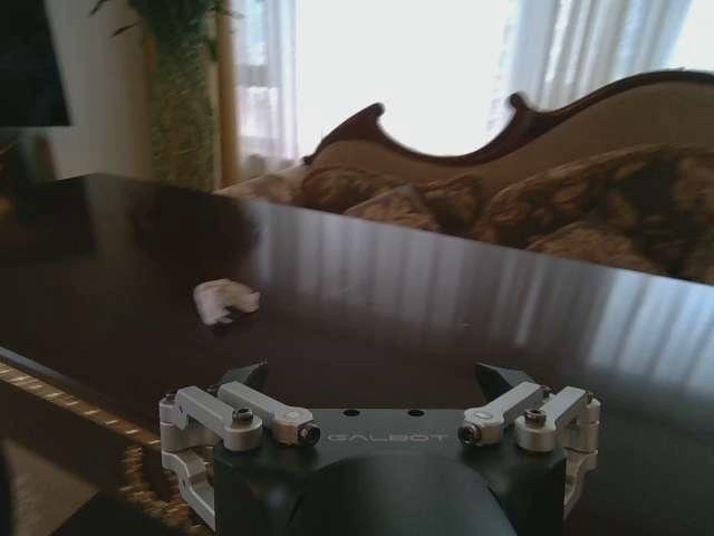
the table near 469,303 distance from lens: 451 millimeters
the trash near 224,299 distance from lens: 398 millimeters
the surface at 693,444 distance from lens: 290 millimeters
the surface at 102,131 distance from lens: 2547 millimeters
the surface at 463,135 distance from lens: 2260 millimeters
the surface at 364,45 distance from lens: 2282 millimeters
